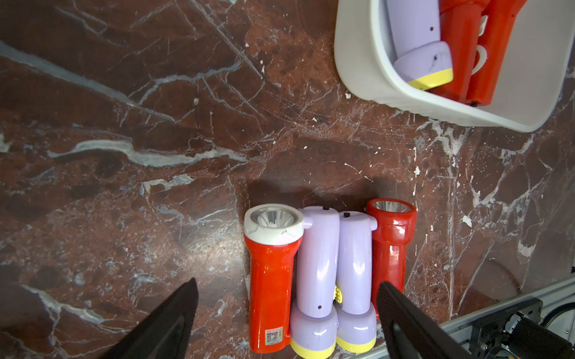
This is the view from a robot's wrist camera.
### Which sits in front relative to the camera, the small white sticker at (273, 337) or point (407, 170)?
The small white sticker at (273, 337).

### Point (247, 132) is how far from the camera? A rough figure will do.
17 cm.

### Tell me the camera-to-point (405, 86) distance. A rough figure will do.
14 cm.

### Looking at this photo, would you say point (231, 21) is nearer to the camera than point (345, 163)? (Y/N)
Y.

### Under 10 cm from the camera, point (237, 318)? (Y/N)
N.

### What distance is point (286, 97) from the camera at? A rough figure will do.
18 cm.

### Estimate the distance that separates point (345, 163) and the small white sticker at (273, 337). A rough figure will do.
16 cm.

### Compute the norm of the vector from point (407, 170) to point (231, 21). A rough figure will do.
23 cm.

